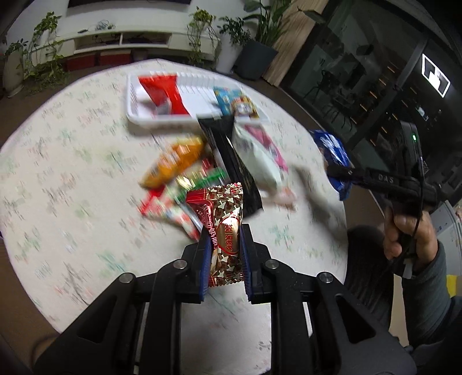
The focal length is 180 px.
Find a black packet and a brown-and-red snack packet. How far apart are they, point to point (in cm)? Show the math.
Black packet: at (217, 129), depth ≈ 22.1 cm
Brown-and-red snack packet: at (217, 206), depth ≈ 12.6 cm
Gap in the image plane ≈ 8.7 cm
Depth gap = 22.1 − 12.6 = 9.5 cm
Distance = √(gap in the image plane² + depth gap²) = √(8.7² + 9.5²) = 12.9 cm
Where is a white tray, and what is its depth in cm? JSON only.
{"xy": [195, 87], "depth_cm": 41.1}
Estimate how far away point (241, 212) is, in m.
0.127
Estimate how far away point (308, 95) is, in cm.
255.8
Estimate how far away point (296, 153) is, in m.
0.391
